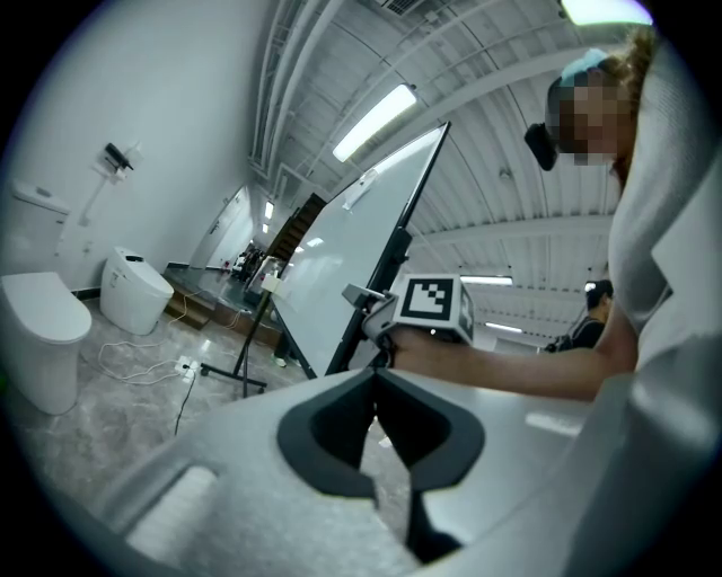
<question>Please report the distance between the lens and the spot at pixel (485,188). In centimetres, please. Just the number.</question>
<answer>151.4</answer>
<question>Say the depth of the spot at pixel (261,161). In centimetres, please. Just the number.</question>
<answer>212.7</answer>
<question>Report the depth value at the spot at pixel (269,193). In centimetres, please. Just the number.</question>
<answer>323.7</answer>
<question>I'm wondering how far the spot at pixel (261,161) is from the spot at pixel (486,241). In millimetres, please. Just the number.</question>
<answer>3777</answer>
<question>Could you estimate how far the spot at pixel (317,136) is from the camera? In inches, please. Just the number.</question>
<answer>69.3</answer>
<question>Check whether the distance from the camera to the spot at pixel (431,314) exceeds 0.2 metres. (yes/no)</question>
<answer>no</answer>
